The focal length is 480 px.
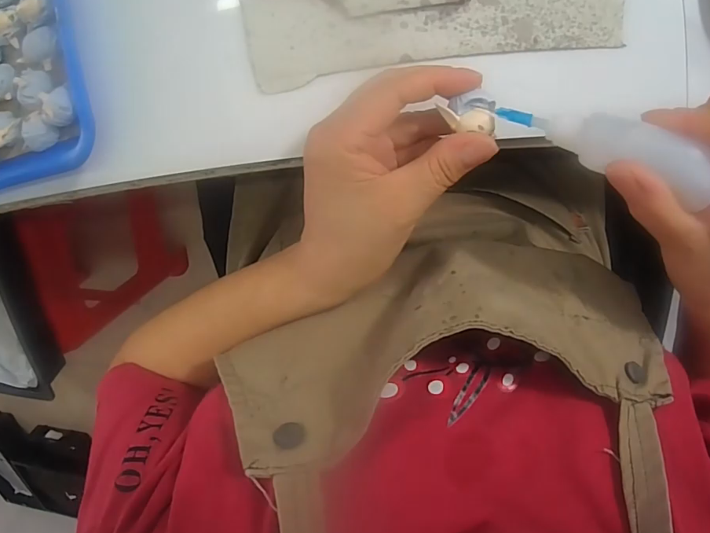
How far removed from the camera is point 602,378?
0.670ft

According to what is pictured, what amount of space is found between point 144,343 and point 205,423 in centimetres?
10.9

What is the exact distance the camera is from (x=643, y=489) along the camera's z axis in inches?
6.81

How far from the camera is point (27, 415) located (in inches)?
60.51

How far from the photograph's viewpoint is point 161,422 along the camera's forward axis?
25.0 cm

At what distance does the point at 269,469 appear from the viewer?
7.29 inches

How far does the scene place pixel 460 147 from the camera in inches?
8.29

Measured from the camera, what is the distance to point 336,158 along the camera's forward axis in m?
0.211

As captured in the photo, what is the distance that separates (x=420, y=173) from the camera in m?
0.217

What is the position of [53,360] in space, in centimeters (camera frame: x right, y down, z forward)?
(-53.8, 17.6, 72.8)

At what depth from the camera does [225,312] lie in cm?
28.3

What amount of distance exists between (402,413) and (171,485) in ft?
0.368

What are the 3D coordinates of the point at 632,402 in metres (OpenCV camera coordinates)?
(0.136, 0.069, 0.202)

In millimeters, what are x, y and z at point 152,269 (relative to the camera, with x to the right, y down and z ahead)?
(-442, 12, 992)
